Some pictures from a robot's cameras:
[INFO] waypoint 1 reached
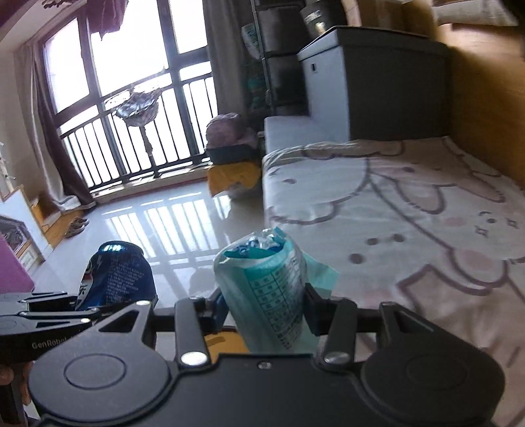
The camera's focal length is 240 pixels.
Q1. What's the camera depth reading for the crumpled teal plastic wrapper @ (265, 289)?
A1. Estimated at 10.1 cm.

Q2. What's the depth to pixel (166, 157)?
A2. Roughly 204.1 cm from the viewpoint.

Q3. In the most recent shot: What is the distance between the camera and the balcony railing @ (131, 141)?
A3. 191.3 cm.

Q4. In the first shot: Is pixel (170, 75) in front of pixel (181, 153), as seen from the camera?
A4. yes

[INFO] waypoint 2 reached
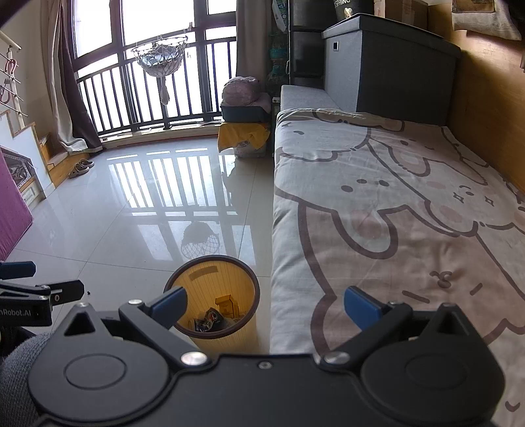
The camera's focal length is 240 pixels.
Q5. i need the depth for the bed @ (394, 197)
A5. Its depth is about 35.7 cm.

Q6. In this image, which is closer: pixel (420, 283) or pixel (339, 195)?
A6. Pretty sure it's pixel (420, 283).

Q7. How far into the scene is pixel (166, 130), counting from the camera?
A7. I'd say 204.5 cm.

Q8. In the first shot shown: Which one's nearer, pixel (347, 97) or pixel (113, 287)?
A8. Pixel (113, 287) is nearer.

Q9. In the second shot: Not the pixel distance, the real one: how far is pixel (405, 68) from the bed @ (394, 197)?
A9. They're about 50.1 cm apart.

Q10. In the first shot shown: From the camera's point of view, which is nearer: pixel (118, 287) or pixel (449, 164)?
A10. Pixel (118, 287) is closest.

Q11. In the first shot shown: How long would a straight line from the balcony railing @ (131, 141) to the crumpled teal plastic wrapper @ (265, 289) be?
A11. ~236.5 cm

